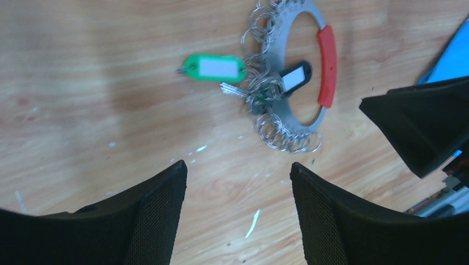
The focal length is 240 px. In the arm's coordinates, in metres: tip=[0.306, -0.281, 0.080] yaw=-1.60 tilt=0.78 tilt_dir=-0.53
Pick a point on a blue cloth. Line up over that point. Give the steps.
Blue cloth: pixel (452, 67)
Going straight down, the gripper lands at: (205, 141)
Error right in the image ≈ 0.334 m
Error up in the image ≈ 0.078 m
Image right, in the arm's axes = (cos(yaw), sin(yaw)) = (cos(-1.60), sin(-1.60)) = (-0.029, -1.000)
Image up, in the arm's axes = (-sin(yaw), cos(yaw)) = (1.000, -0.029)
Move = error right × image right + error up × image up = 0.334 × (-0.029, -1.000) + 0.078 × (1.000, -0.029) = (0.068, -0.336) m
Target = tip + move = (0.306, -0.281) + (0.068, -0.336) = (0.374, -0.617) m
Length of the move = √(0.068² + (-0.336)²) = 0.343 m
Already lined up (within 0.02 m)? 0.343 ≥ 0.02, so no
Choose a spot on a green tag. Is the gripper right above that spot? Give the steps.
Green tag: pixel (209, 67)
Going straight down, the gripper lands at: (205, 141)
Error right in the image ≈ -0.001 m
Error up in the image ≈ 0.061 m
Image right, in the arm's axes = (cos(yaw), sin(yaw)) = (cos(-1.60), sin(-1.60)) = (-0.029, -1.000)
Image up, in the arm's axes = (-sin(yaw), cos(yaw)) = (1.000, -0.029)
Move = error right × image right + error up × image up = -0.001 × (-0.029, -1.000) + 0.061 × (1.000, -0.029) = (0.061, -0.001) m
Target = tip + move = (0.306, -0.281) + (0.061, -0.001) = (0.367, -0.282) m
Length of the move = √(0.061² + (-0.001)²) = 0.061 m
Lined up (within 0.02 m)? 0.061 ≥ 0.02, so no
